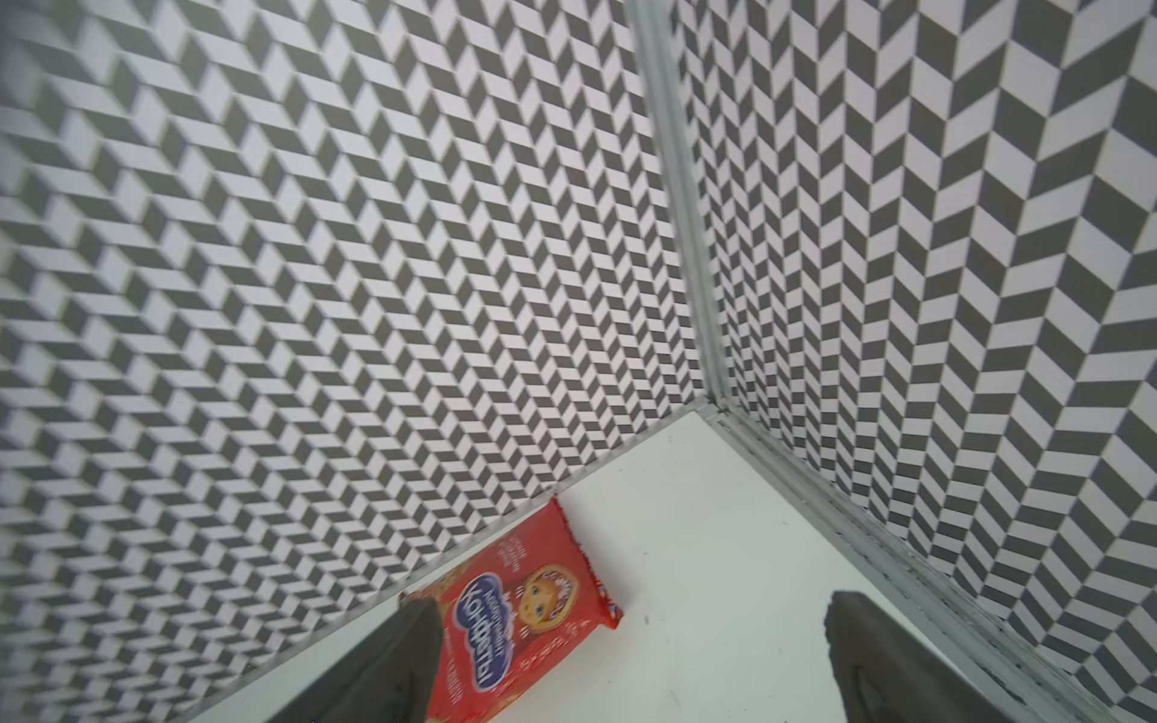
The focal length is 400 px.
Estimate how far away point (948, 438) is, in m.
0.347
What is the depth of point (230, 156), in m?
0.344
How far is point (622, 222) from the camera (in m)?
0.507
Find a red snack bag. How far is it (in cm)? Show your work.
Position in the image: (524, 600)
Edge pixels: (460, 565), (538, 679)
Size in the image = √((538 - 460)² + (679 - 565)²) = 138 px
Real size ≈ 16.5 cm
Distance from the camera = focal length · real size / size in the image = 400 · 16.5 / 138 = 47.8 cm
